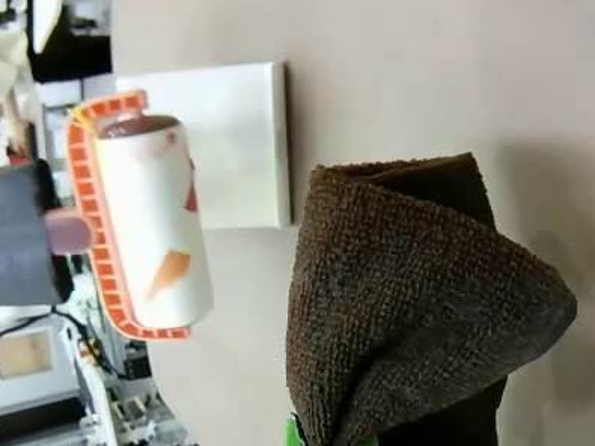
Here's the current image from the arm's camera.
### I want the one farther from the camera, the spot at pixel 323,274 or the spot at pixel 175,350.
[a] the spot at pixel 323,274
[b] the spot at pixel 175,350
[b]

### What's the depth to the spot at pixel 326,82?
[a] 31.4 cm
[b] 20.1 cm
[a]

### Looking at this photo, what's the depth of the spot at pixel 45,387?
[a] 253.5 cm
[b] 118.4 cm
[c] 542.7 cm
[c]

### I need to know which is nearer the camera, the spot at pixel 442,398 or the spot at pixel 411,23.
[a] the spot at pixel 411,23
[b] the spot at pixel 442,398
[b]

